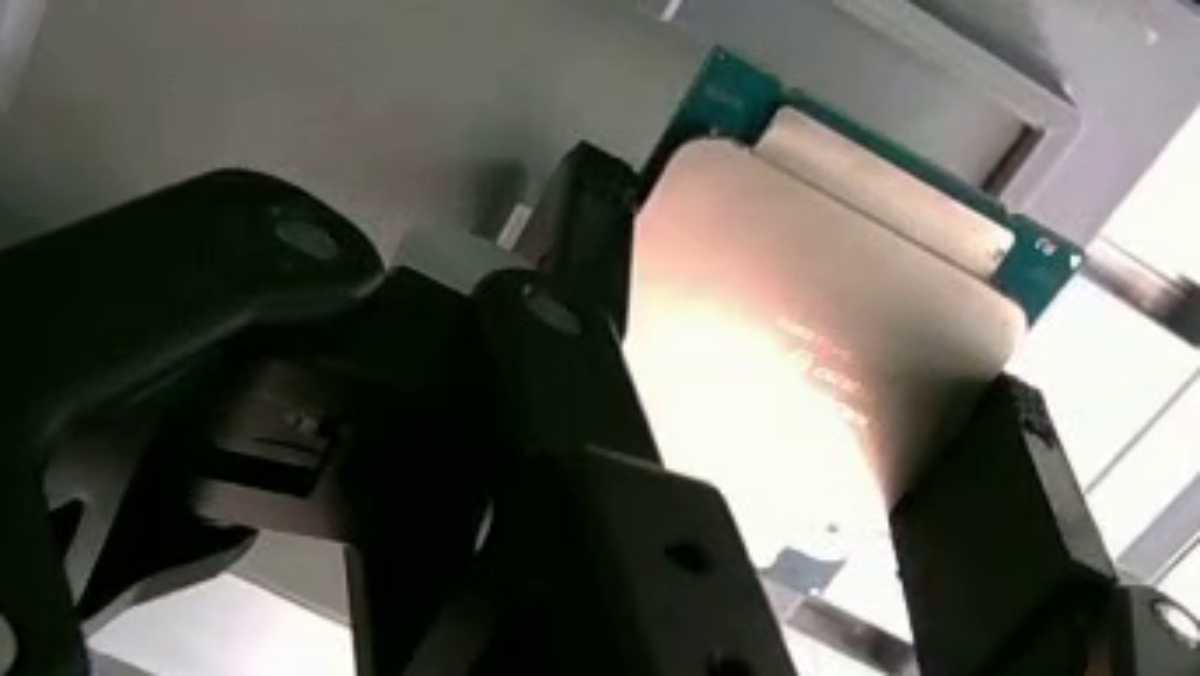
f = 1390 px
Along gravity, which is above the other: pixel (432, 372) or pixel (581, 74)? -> pixel (432, 372)
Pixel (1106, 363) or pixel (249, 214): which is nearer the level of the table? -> pixel (1106, 363)
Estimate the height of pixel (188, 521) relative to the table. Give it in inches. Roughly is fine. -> 4
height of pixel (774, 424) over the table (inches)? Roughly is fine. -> 2
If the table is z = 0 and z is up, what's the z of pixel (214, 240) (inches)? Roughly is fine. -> 4
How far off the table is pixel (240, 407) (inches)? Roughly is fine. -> 4
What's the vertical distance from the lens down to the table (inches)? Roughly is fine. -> 7
